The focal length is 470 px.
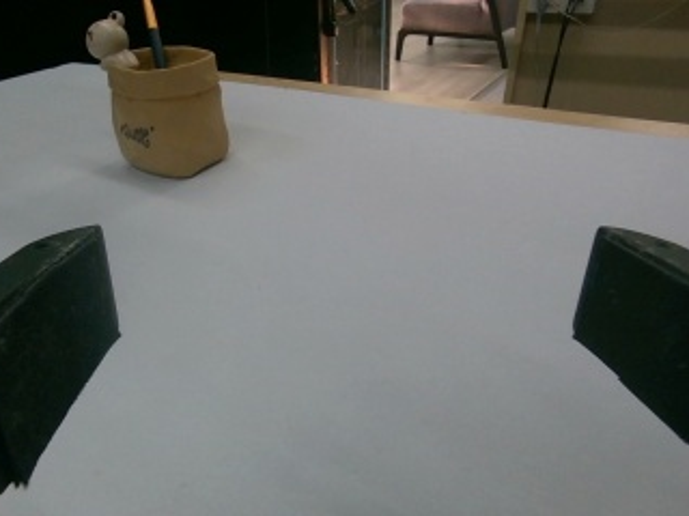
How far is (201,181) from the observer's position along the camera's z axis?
329 mm

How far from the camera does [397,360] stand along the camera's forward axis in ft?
0.620

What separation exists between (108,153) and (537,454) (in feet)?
1.225

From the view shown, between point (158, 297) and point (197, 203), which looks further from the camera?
point (197, 203)

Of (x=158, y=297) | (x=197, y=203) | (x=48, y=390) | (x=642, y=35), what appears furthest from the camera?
(x=642, y=35)

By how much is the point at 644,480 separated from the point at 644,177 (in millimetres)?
231

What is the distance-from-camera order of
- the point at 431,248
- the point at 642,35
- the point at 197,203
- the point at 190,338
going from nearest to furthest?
the point at 190,338 → the point at 431,248 → the point at 197,203 → the point at 642,35

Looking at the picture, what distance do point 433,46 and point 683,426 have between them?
4293 millimetres

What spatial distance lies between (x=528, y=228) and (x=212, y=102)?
223 mm

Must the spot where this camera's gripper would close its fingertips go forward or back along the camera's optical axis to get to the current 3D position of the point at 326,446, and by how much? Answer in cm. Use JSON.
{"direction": "forward", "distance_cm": 4.5}

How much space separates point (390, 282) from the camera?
0.230 meters

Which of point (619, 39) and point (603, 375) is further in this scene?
point (619, 39)

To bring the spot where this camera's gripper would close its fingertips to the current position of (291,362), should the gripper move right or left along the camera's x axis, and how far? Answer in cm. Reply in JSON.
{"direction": "left", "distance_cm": 2.4}

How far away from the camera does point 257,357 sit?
19.1 cm

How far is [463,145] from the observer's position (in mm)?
368

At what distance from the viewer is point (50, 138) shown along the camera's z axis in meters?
0.412

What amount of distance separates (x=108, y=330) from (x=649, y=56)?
1585 mm

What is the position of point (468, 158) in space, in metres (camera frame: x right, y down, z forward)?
(0.090, -0.073, 0.347)

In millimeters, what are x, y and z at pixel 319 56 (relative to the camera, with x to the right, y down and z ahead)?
(-89, -713, 1649)

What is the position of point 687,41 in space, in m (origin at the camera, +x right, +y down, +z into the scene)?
(0.880, -0.556, 1.242)

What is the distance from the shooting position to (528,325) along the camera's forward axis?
0.663ft

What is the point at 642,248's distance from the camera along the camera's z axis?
0.260 ft

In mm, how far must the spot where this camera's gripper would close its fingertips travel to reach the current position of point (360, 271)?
125

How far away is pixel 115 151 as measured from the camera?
380 mm

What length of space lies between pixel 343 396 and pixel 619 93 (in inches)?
60.07

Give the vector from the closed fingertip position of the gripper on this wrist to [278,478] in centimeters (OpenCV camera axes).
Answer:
(-2.4, 6.4, 3.6)
